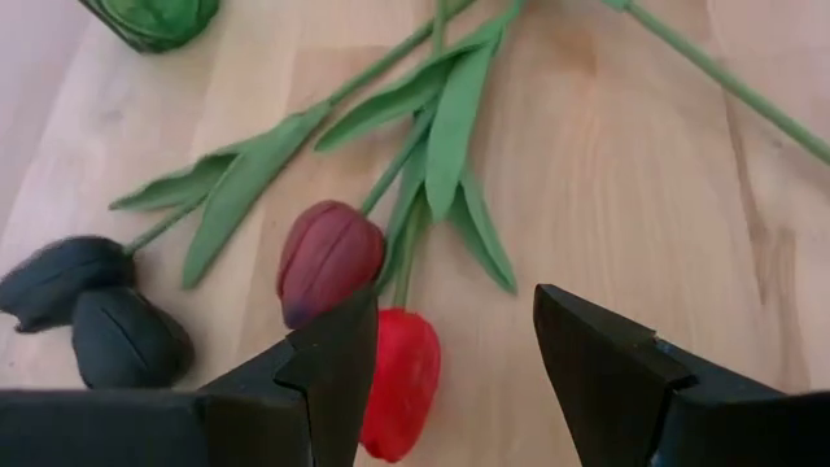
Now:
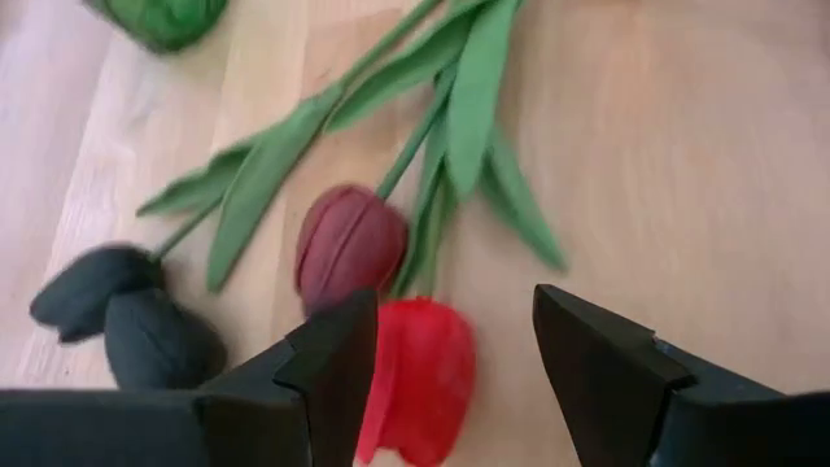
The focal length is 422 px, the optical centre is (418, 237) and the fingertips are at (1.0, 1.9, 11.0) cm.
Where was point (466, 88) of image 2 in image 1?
[443, 126]
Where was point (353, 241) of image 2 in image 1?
[337, 251]
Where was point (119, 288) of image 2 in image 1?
[90, 280]
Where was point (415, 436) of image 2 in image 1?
[387, 433]
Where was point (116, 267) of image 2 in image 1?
[87, 259]
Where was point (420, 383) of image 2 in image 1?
[392, 384]
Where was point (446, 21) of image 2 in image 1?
[429, 65]
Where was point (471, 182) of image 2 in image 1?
[445, 207]
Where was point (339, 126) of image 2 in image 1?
[328, 146]
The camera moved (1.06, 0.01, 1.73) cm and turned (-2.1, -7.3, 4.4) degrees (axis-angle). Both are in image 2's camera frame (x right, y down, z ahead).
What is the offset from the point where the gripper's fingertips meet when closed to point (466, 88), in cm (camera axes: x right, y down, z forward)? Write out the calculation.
In image 1: (443, 126)
Lens distortion: small
Corrected for the turn = (443, 126) rotated by (2.1, 7.3, -4.4) degrees = (489, 104)
Parallax in x = 489 - 466 = 23 px
Pixels from centre = 489 - 418 = 71 px
Depth = (focal length * move right - pixels from centre * move ahead) / parallax = (422 * 1.06 - 71 * 1.73) / 23 = (447.32 - 122.83) / 23 = 324.49 / 23 = 14.1 cm
Right of the camera = (x - centre x) * depth / focal length = (466 - 418) * 14.1 / 422 = 1.6 cm
Down from the camera = (y - centre y) * depth / focal length = (88 - 237) * 14.1 / 422 = -5.0 cm
From the fingertips = (right, down, depth) - fingertips = (1.6, -5.0, 14.1) - (1.0, 1.9, 11.0) = (0.6, -6.9, 3.1) cm
Between the fingers? no
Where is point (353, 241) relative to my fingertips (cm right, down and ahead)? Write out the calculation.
In image 1: (337, 251)
Lens distortion: small
Corrected for the turn = (337, 251) rotated by (2.1, 7.3, -4.4) degrees = (392, 239)
Parallax in x = 392 - 353 = 39 px
Pixels from centre = 392 - 418 = -26 px
Depth = (focal length * move right - pixels from centre * move ahead) / parallax = (422 * 1.06 - (-26) * 1.73) / 39 = (447.32 - (-44.98)) / 39 = 492.3 / 39 = 12.6 cm
Right of the camera = (x - centre x) * depth / focal length = (353 - 418) * 12.6 / 422 = -1.9 cm
Down from the camera = (y - centre y) * depth / focal length = (241 - 237) * 12.6 / 422 = 0.1 cm
From the fingertips = (right, down, depth) - fingertips = (-1.9, 0.1, 12.6) - (1.0, 1.9, 11.0) = (-2.9, -1.8, 1.6) cm
Between the fingers? no
